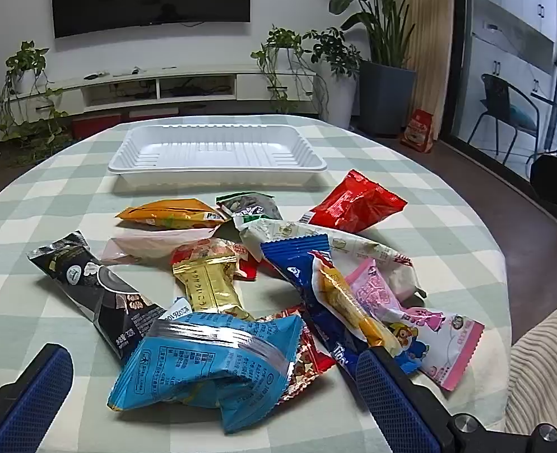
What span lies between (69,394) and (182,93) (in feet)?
7.40

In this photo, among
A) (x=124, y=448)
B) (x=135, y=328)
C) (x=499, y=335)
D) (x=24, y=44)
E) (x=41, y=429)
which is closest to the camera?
(x=41, y=429)

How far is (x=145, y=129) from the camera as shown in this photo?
1.735 feet

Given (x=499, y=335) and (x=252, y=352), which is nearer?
(x=252, y=352)

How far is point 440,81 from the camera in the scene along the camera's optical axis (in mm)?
2342

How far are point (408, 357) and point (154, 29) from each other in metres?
2.42

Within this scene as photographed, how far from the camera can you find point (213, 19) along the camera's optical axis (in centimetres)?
202.4

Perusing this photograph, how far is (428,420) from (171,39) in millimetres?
2485

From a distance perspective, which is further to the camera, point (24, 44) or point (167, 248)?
point (24, 44)

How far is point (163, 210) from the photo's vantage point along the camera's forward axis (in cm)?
32.3

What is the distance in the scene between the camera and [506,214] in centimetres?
171.8

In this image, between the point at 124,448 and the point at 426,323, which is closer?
the point at 124,448

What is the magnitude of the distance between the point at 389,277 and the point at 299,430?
0.14 metres

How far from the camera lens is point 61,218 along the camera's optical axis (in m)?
0.33

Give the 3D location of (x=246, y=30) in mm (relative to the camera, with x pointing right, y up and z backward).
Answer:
(-168, 1377, -2153)

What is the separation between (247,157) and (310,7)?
2.25m

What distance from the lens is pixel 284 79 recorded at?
211.0 cm

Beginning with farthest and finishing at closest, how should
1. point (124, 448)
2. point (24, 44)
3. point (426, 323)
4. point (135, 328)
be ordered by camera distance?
point (24, 44), point (426, 323), point (135, 328), point (124, 448)

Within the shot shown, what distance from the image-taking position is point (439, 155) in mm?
2357

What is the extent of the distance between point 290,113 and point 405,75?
922mm

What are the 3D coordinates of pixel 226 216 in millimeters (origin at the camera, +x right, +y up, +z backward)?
(-54, 11, -358)

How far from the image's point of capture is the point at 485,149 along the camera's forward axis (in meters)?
2.57

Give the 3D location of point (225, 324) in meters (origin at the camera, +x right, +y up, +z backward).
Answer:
(-0.026, -0.050, -0.170)
